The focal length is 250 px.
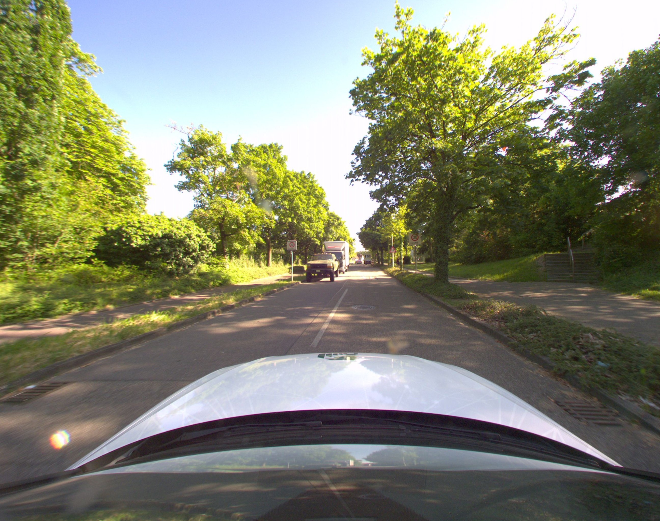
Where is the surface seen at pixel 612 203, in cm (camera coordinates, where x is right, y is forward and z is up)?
(1223, 1089, 241)

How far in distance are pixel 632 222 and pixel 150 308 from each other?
71.4 ft

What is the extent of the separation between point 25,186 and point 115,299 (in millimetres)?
4468

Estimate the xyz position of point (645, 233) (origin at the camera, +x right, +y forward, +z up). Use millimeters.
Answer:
(14749, 11708, 1205)

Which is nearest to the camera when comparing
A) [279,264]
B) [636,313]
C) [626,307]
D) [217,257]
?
[636,313]

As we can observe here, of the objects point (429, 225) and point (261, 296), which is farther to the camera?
point (429, 225)

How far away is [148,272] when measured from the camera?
11.7 metres

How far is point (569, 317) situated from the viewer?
585cm

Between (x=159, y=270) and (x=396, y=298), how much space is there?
11351mm

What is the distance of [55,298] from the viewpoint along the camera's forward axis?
7.47m

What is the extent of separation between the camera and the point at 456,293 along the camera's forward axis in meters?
9.30

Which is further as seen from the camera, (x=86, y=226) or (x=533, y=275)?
(x=533, y=275)

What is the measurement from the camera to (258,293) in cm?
1101

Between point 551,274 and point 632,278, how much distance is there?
3.76m

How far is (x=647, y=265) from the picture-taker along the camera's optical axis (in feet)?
33.9

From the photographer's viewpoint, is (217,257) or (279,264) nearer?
(217,257)

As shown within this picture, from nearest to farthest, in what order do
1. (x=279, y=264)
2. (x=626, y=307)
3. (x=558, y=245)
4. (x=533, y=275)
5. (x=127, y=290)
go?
(x=626, y=307) < (x=127, y=290) < (x=533, y=275) < (x=558, y=245) < (x=279, y=264)

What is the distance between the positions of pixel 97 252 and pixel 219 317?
33.6 feet

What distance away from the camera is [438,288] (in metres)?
10.5

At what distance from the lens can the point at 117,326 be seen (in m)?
5.88

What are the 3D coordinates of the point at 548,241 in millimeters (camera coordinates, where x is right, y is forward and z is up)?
(14818, 17138, 1200)

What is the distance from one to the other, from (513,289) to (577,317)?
16.9 feet

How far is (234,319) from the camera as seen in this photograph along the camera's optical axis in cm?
673
